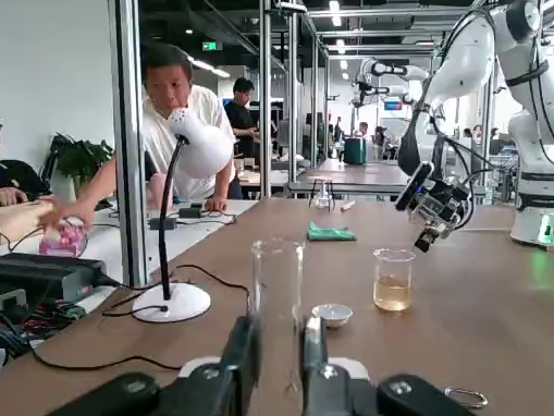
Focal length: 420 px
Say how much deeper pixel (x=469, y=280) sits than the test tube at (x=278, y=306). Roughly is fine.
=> 0.77 m
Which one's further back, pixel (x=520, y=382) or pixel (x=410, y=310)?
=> Pixel (x=410, y=310)
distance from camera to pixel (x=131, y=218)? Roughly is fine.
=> 0.86 m
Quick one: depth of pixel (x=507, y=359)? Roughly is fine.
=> 0.58 m
